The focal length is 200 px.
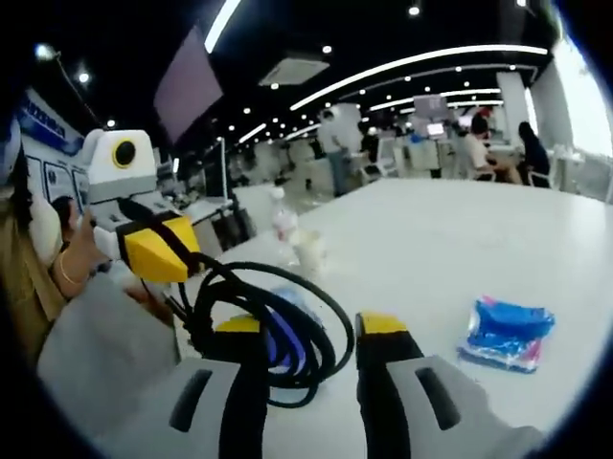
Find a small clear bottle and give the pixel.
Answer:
(283,226)

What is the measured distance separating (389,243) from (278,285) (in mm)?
269

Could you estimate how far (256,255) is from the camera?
0.559 metres

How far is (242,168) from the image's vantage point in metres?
4.835

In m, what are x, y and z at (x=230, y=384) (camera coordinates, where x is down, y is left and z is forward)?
(0.052, 0.026, 0.048)

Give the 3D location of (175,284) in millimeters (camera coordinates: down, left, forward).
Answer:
(174, 397, 485)

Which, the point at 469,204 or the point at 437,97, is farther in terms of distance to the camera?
the point at 437,97

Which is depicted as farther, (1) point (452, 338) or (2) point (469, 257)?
(2) point (469, 257)

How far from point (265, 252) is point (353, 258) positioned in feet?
0.849

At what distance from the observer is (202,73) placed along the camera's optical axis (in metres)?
0.484

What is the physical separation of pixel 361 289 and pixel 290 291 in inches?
4.88

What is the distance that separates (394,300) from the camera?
28.3 centimetres

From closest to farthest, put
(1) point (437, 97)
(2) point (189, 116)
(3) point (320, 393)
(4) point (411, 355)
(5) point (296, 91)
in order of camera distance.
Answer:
(4) point (411, 355) < (3) point (320, 393) < (2) point (189, 116) < (1) point (437, 97) < (5) point (296, 91)

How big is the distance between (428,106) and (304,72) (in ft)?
6.878

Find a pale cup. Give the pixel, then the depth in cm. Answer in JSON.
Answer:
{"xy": [309, 254], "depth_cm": 37.8}

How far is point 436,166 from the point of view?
3.254 meters

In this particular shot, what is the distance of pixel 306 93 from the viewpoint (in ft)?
13.502

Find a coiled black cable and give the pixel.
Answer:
(287, 320)

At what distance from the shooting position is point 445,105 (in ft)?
7.327

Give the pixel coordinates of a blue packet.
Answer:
(508, 332)

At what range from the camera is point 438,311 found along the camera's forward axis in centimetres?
23.1
